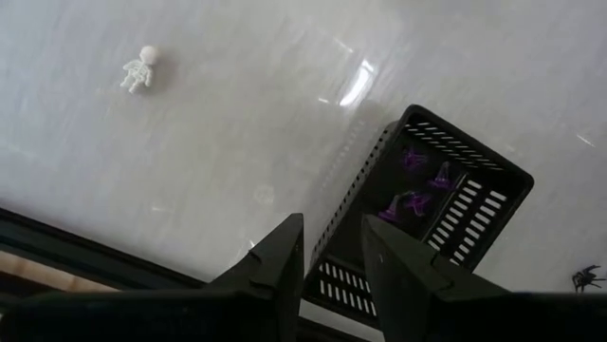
Sideways bump of the black spider with the gripper: trailing edge is left or right, camera view? -> left
To slide the black spider to the nearest side edge of the photo, which way should it move, left or right? -> right
